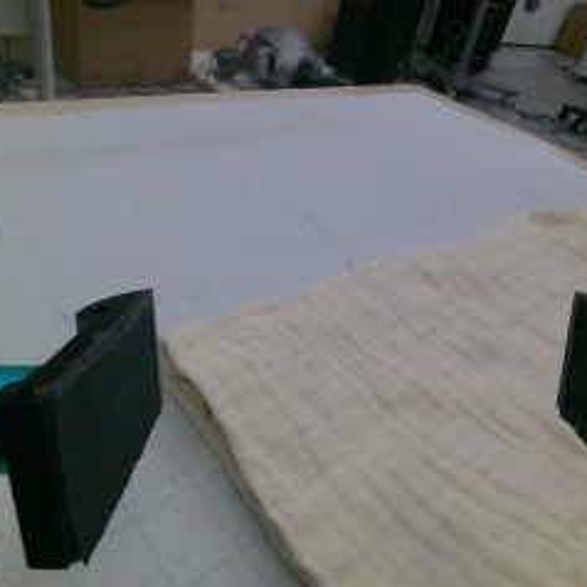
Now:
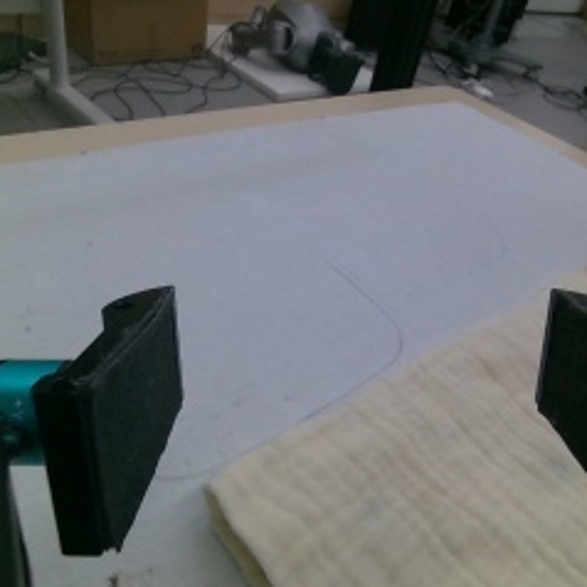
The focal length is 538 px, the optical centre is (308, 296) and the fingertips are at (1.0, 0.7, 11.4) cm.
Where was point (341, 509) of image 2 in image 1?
[280, 363]
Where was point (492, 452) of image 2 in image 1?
[426, 339]
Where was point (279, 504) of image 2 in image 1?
[223, 353]
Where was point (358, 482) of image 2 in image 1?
[298, 347]
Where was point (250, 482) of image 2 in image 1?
[196, 336]
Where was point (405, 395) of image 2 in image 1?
[348, 290]
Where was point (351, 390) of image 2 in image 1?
[299, 291]
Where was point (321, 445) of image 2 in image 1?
[265, 317]
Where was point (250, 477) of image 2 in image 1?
[197, 333]
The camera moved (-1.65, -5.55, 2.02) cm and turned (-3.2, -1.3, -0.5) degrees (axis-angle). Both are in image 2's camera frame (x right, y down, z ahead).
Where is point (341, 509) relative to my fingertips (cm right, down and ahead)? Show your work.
Match in image 1: (280, 363)
Lens distortion: small
Corrected for the turn = (280, 363) rotated by (3.2, 1.3, 0.5) degrees = (292, 332)
Parallax in y = 332 − 509 = -177 px
Pixels from centre = 332 − 296 = 36 px
Depth = (focal length × move down − pixels from centre × move ahead) ÷ parallax = (538 × (-5.55) − 36 × 2.02) ÷ (-177) = (-2985.9 − 72.72) ÷ (-177) = -3058.62 ÷ (-177) = 17.3 cm
Right of the camera = (x − centre x) × depth ÷ focal length = (341 − 308) × 17.3 ÷ 538 = 1.1 cm
Down from the camera = (y − centre y) × depth ÷ focal length = (509 − 296) × 17.3 ÷ 538 = 6.8 cm
Offset = (right, down, depth) − fingertips = (1.1, 6.8, 17.3) − (1.0, 0.7, 11.4) = (0.1, 6.1, 5.9) cm
Is that point where the fingertips would close? no
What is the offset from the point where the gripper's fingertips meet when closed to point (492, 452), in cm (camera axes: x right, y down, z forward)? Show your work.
Match in image 1: (426, 339)
Lens distortion: small
Corrected for the turn = (426, 339) rotated by (3.2, 1.3, 0.5) degrees = (438, 310)
Parallax in y = 310 − 452 = -142 px
Pixels from centre = 310 − 296 = 14 px
Depth = (focal length × move down − pixels from centre × move ahead) ÷ parallax = (538 × (-5.55) − 14 × 2.02) ÷ (-142) = (-2985.9 − 28.28) ÷ (-142) = -3014.18 ÷ (-142) = 21.2 cm
Right of the camera = (x − centre x) × depth ÷ focal length = (492 − 308) × 21.2 ÷ 538 = 7.3 cm
Down from the camera = (y − centre y) × depth ÷ focal length = (452 − 296) × 21.2 ÷ 538 = 6.1 cm
Offset = (right, down, depth) − fingertips = (7.3, 6.1, 21.2) − (1.0, 0.7, 11.4) = (6.3, 5.4, 9.8) cm
Is that point where the fingertips would close? no
